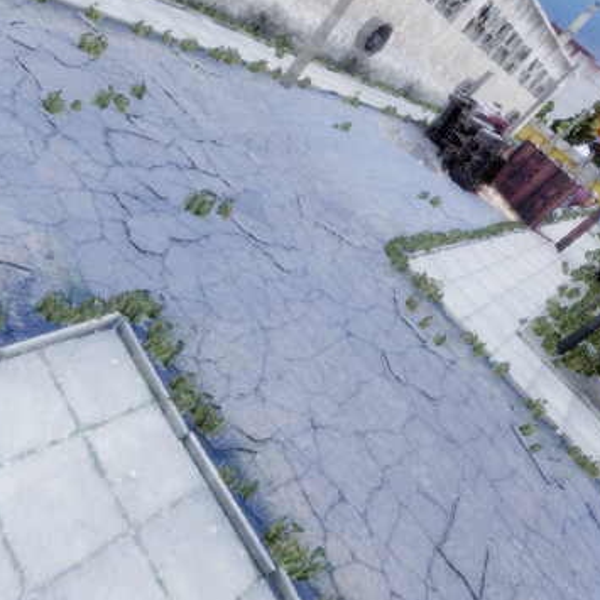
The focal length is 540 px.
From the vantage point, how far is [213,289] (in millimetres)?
8101

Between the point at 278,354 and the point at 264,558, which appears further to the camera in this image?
the point at 278,354

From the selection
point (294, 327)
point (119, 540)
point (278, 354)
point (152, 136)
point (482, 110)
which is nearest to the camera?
point (119, 540)

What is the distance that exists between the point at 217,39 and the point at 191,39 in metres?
2.14

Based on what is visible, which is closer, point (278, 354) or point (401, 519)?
point (401, 519)

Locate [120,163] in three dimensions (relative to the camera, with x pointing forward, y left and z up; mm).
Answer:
(8693, 3050, 2336)

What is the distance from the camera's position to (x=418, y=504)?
26.1ft

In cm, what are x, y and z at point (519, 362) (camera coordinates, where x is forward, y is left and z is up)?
(1438, -534, -141)

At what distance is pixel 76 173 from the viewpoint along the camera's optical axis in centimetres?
775

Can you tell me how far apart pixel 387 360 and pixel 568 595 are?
13.1 feet

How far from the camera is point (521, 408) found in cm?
1247

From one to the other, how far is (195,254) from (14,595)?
5175 mm

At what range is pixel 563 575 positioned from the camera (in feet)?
30.0

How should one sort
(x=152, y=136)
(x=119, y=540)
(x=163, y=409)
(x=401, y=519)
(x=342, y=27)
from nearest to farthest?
(x=119, y=540), (x=163, y=409), (x=401, y=519), (x=152, y=136), (x=342, y=27)

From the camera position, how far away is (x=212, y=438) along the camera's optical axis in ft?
20.2

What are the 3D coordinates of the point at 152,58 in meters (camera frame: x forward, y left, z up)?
(12.89, 3.78, 6.24)

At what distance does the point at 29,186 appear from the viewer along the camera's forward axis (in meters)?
6.89

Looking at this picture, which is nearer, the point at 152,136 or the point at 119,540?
the point at 119,540

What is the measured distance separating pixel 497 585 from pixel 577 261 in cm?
2765

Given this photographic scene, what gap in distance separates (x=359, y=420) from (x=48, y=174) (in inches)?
226

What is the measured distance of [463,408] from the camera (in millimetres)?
10754

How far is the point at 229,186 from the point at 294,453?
574 centimetres

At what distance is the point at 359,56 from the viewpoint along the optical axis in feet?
96.4
